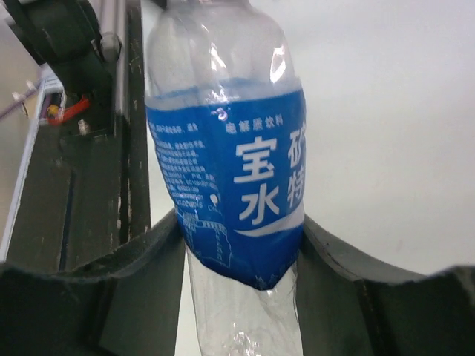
How wide is the label located at <231, 157> from the gripper's point of view in centimeters?
4.7

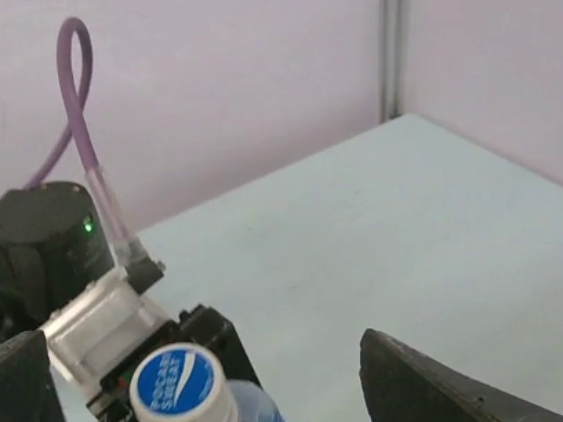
How wide is the blue label located at <174, 384> from the gripper's point of view in centimeters?
2.4

